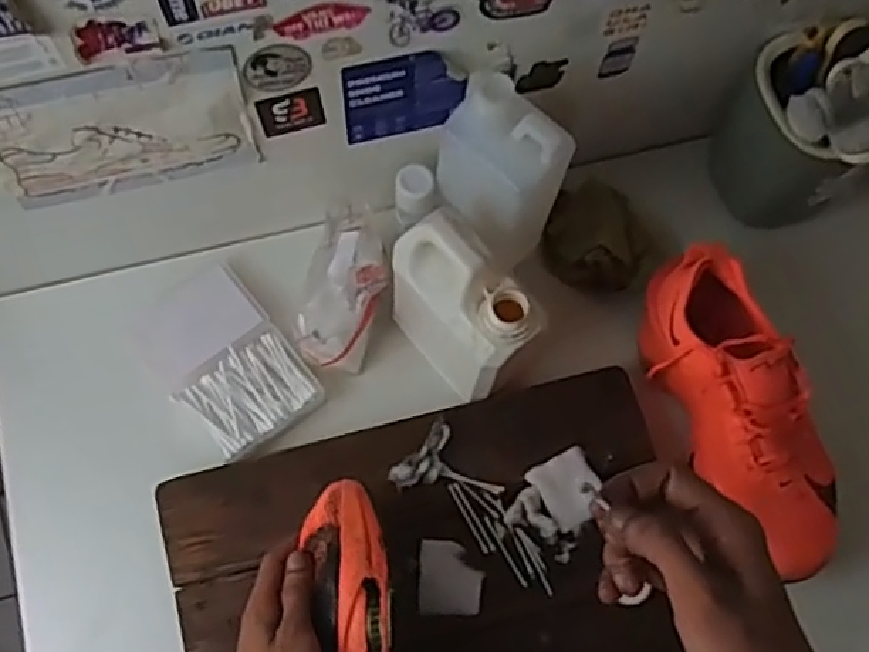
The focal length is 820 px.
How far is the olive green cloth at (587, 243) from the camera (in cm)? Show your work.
Endpoints: (593, 179), (594, 293)
Actual size ≈ 10.8 cm
Apparent size = √((594 - 593)² + (293 - 179)²) = 114 px
Depth = focal length · actual size / apparent size = 820 · 10.8 / 114 = 77.7 cm
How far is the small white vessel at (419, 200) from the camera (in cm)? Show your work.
Endpoints: (413, 162), (413, 226)
Actual size ≈ 5.6 cm
Apparent size = 226 - 162 = 64 px
Depth = focal length · actual size / apparent size = 820 · 5.6 / 64 = 71.8 cm
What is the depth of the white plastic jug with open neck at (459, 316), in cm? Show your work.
Endpoints: (399, 238), (507, 362)
Actual size ≈ 13.5 cm
Apparent size = √((507 - 399)² + (362 - 238)²) = 164 px
Depth = focal length · actual size / apparent size = 820 · 13.5 / 164 = 67.5 cm
